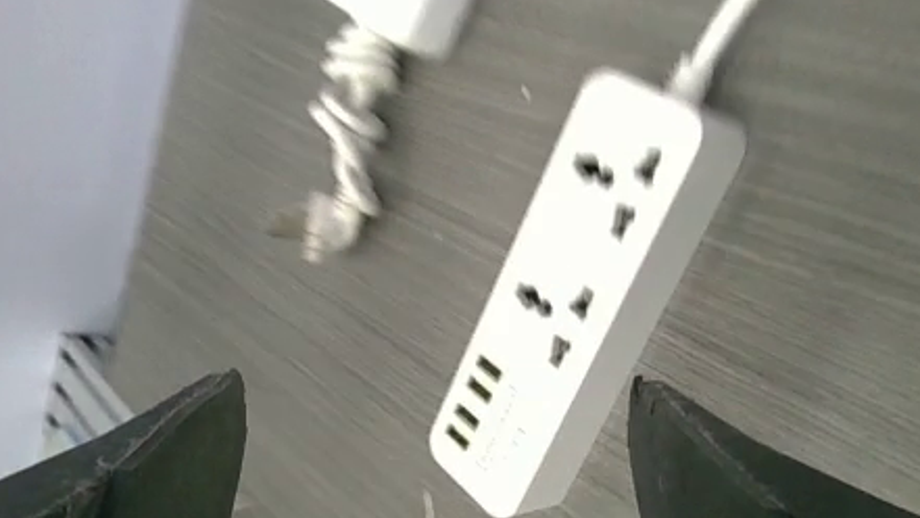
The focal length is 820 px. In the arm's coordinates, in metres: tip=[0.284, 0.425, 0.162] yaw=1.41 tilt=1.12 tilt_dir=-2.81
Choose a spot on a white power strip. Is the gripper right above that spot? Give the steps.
White power strip: pixel (643, 163)
Where the gripper would land: (772, 373)
Error right in the image ~ -0.027 m
Error up in the image ~ 0.066 m
Image right, in the arm's axes = (cos(yaw), sin(yaw)) = (cos(1.41), sin(1.41)) = (0.160, 0.987)
Image up, in the arm's axes = (-sin(yaw), cos(yaw)) = (-0.987, 0.160)
Move = error right * image right + error up * image up = -0.027 * (0.160, 0.987) + 0.066 * (-0.987, 0.160) = (-0.069, -0.016) m
Goal = tip + move = (0.284, 0.425) + (-0.069, -0.016) = (0.215, 0.409) m
Length of the move = sqrt((-0.069)**2 + (-0.016)**2) = 0.071 m
Lined up (within 0.02 m)? 0.071 >= 0.02, so no
